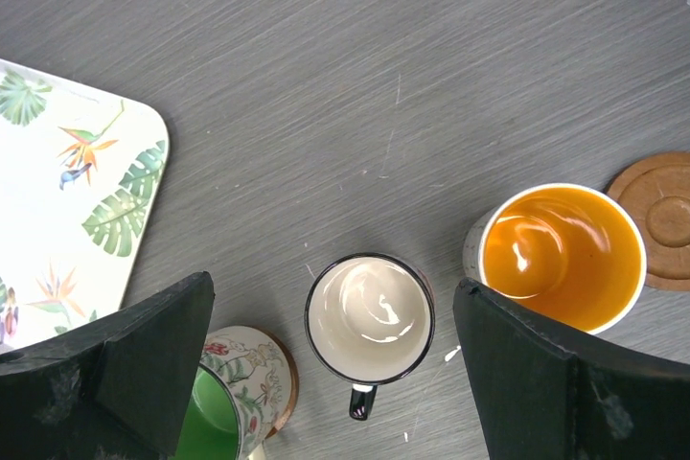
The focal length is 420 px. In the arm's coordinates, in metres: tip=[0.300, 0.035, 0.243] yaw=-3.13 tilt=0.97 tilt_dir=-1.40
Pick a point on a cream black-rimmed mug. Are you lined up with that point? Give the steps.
Cream black-rimmed mug: pixel (370, 301)
Where the gripper would land if lowered vertically: (378, 276)
Gap right in the picture ≈ -0.006 m
Gap up in the picture ≈ -0.017 m
Picture right, in the arm's axes = (cos(yaw), sin(yaw)) = (cos(-3.13), sin(-3.13)) = (-1.000, -0.012)
Picture up, in the arm's axes = (-sin(yaw), cos(yaw)) = (0.012, -1.000)
Move = gap right · picture right + gap up · picture up = -0.006 · (-1.000, -0.012) + (-0.017) · (0.012, -1.000) = (0.006, 0.017) m
Target = tip + move = (0.300, 0.035) + (0.006, 0.017) = (0.306, 0.052) m
Length of the move = √(0.006² + 0.017²) = 0.018 m
Lined up (within 0.02 m)? 0.018 < 0.02, so yes
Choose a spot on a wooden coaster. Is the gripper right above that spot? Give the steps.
Wooden coaster: pixel (680, 192)
Where the gripper would land if lowered vertically: (378, 276)
Gap right in the picture ≈ 0.230 m
Gap up in the picture ≈ 0.065 m
Picture right, in the arm's axes = (cos(yaw), sin(yaw)) = (cos(-3.13), sin(-3.13)) = (-1.000, -0.012)
Picture up, in the arm's axes = (-sin(yaw), cos(yaw)) = (0.012, -1.000)
Move = gap right · picture right + gap up · picture up = 0.230 · (-1.000, -0.012) + 0.065 · (0.012, -1.000) = (-0.229, -0.068) m
Target = tip + move = (0.300, 0.035) + (-0.229, -0.068) = (0.071, -0.033) m
Length of the move = √((-0.229)² + (-0.068)²) = 0.239 m
Lined up (within 0.02 m)? 0.239 ≥ 0.02, so no
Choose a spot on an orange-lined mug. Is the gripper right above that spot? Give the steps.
Orange-lined mug: pixel (554, 251)
Where the gripper would land if lowered vertically: (378, 276)
Gap right in the picture ≈ 0.134 m
Gap up in the picture ≈ 0.019 m
Picture right, in the arm's axes = (cos(yaw), sin(yaw)) = (cos(-3.13), sin(-3.13)) = (-1.000, -0.012)
Picture up, in the arm's axes = (-sin(yaw), cos(yaw)) = (0.012, -1.000)
Move = gap right · picture right + gap up · picture up = 0.134 · (-1.000, -0.012) + 0.019 · (0.012, -1.000) = (-0.134, -0.021) m
Target = tip + move = (0.300, 0.035) + (-0.134, -0.021) = (0.166, 0.014) m
Length of the move = √((-0.134)² + (-0.021)²) = 0.136 m
Lined up (within 0.02 m)? 0.136 ≥ 0.02, so no
